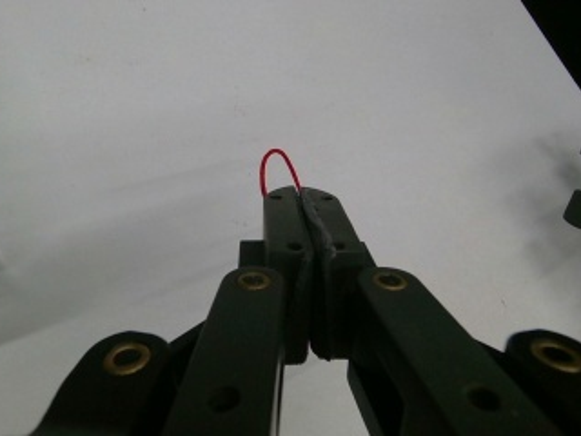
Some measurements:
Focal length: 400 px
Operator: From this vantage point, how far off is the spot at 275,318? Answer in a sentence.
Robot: Along the camera's viewing axis, the spot at 275,318 is 7 centimetres out.
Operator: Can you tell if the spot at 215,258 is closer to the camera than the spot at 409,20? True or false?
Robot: true
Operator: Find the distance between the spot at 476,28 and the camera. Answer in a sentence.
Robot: From where the picture was taken, the spot at 476,28 is about 36 centimetres away.
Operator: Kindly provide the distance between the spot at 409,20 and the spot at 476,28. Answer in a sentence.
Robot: The actual distance between the spot at 409,20 and the spot at 476,28 is close to 9 centimetres.
